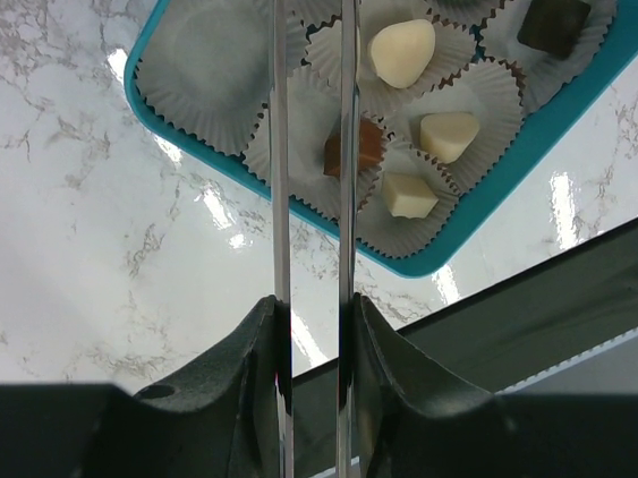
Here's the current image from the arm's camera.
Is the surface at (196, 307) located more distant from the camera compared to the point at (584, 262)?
No
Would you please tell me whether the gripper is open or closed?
Open, with a gap between its fingers.
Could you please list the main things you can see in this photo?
There is a teal tray holding pleated paper cups with cream and brown pieces in them, a marbled surface, and a gripper with two metal fingers.
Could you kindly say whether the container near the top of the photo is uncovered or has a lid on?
It is uncovered, with its contents showing.
